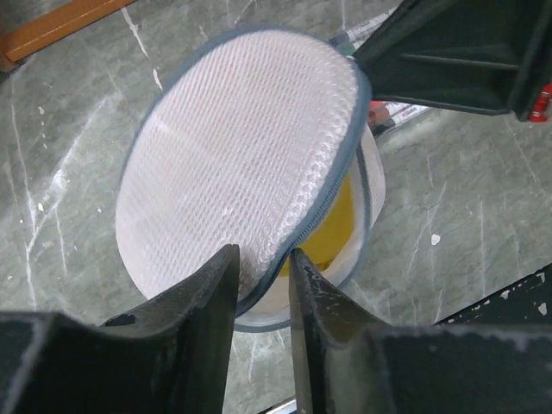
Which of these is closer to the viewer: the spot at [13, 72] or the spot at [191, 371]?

The spot at [191, 371]

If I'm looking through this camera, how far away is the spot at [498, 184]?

35.3 cm

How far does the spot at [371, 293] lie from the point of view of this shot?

34.3 cm

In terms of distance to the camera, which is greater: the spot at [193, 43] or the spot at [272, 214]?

The spot at [193, 43]

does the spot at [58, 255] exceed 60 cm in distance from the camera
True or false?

False

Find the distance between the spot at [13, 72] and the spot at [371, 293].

36.9 cm

